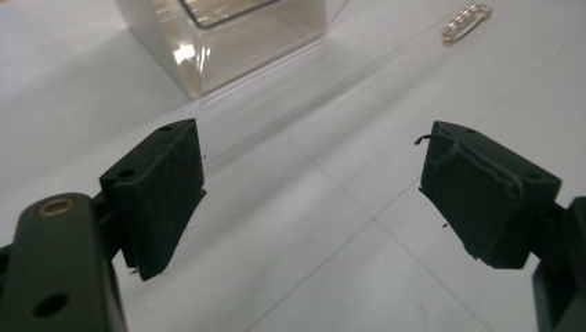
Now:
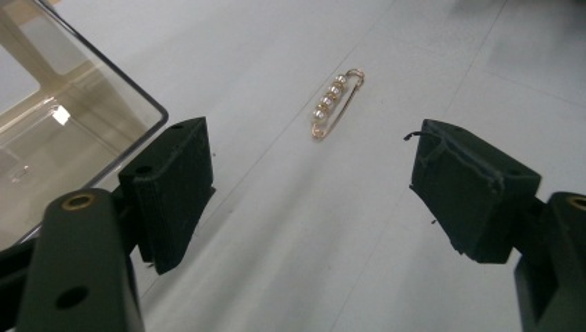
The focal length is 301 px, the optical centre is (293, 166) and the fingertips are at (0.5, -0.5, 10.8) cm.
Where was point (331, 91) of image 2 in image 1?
[464, 13]
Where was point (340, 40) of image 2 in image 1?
out of view
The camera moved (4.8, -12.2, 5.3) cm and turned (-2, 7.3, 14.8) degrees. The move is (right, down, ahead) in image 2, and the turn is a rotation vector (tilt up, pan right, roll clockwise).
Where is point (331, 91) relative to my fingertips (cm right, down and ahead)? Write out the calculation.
Match in image 1: (464, 13)
Lens distortion: small
Without the rotation = (464, 13) rotated by (2, -7.3, -14.8) degrees = (376, -25)
Parallax in y = -25 − 91 = -116 px
Pixels from centre = -25 − 166 = -191 px
Depth = (focal length × move down − pixels from centre × move ahead) / parallax = (301 × (-12.2) − (-191) × 5.3) / (-116) = (-3672.2 − (-1012.3)) / (-116) = -2659.9 / (-116) = 22.9 cm
Right of the camera = (x − centre x) × depth / focal length = (331 − 293) × 22.9 / 301 = 2.9 cm
Down from the camera = (y − centre y) × depth / focal length = (91 − 166) × 22.9 / 301 = -5.7 cm
From the fingertips = (right, down, depth) − fingertips = (2.9, -5.7, 22.9) − (0.5, -0.5, 10.8) = (2.4, -5.2, 12.1) cm
Between the fingers? no
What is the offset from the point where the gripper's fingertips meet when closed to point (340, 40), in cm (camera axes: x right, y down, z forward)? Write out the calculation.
Match in image 1: out of view, so can't triangulate
Depth by eye ≈ 27.0 cm
Right of the camera = (x − centre x) × depth / focal length = (340 − 293) × 27.0 / 301 = 4.2 cm
Down from the camera = (y − centre y) × depth / focal length = (40 − 166) × 27.0 / 301 = -11.3 cm
From the fingertips = (right, down, depth) − fingertips = (4.2, -11.3, 27.0) − (0.5, -0.5, 10.8) = (3.7, -10.8, 16.2) cm
Between the fingers? no
